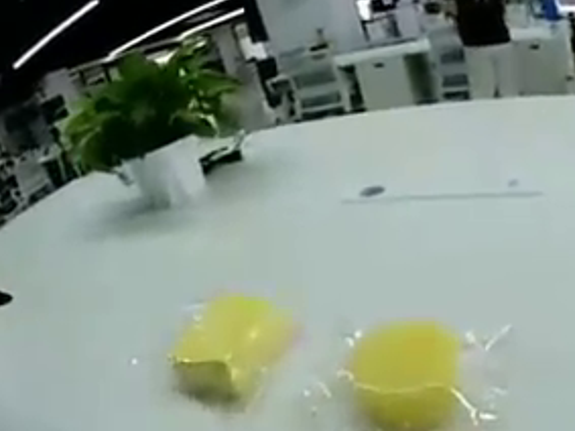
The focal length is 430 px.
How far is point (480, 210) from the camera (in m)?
0.490
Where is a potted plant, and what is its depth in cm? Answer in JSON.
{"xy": [155, 118], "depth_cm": 77.9}
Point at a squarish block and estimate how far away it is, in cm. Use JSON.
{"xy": [230, 348], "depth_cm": 34.8}
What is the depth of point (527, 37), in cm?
225.9
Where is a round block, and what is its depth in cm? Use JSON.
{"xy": [409, 375], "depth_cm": 26.5}
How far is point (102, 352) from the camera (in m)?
0.477
